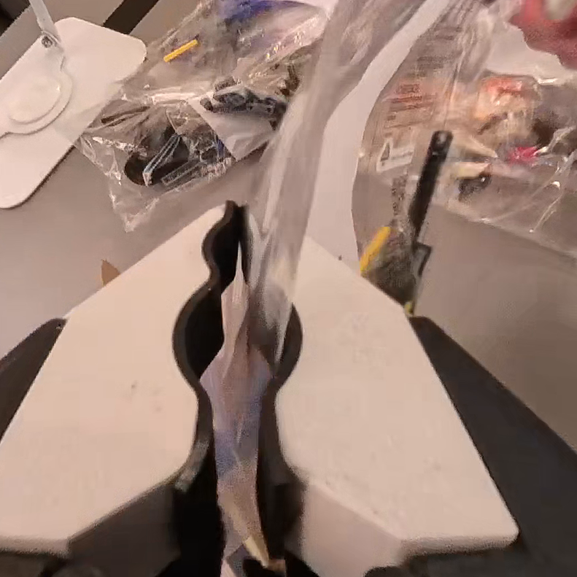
1. Of the point at (192, 133) and the point at (128, 432), is the latter farther from the camera?
No.
2. Order the point at (518, 219) and the point at (445, 12) by distance to the camera: which is closest?
The nearer one is the point at (445, 12).
3. please estimate depth for the point at (176, 34)
(Unit: mm)
Roughly 529 mm.
4. So how far is the point at (445, 12) from the point at (192, 133)? (Unit: mm)
approx 353 mm
5. Less than 50 mm between the lens and the point at (444, 560)?
No.
6. Say the depth of the point at (207, 405). (Unit: mm)
80 mm or so.
7. distance the point at (176, 34) and the point at (128, 432)
(Unit: mm)
It's about 528 mm.
